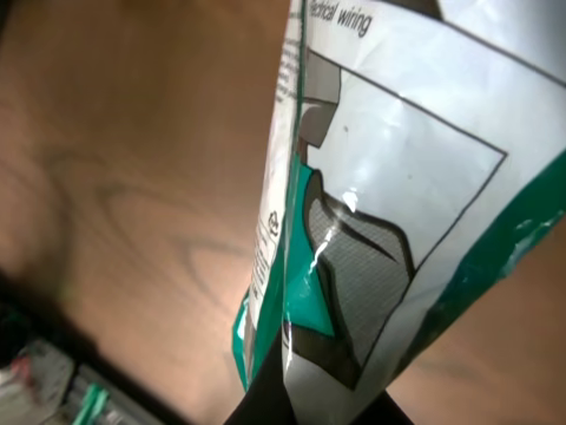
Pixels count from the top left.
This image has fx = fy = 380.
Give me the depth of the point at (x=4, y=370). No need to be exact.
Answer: Close to 42 centimetres.
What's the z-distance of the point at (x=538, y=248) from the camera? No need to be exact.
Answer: It's 28 centimetres away.
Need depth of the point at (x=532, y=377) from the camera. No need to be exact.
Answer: That's 29 centimetres.
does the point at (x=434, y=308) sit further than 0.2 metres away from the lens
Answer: nope
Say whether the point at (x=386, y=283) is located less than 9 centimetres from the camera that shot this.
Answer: yep
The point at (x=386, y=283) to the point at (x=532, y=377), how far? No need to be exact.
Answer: ~31 centimetres
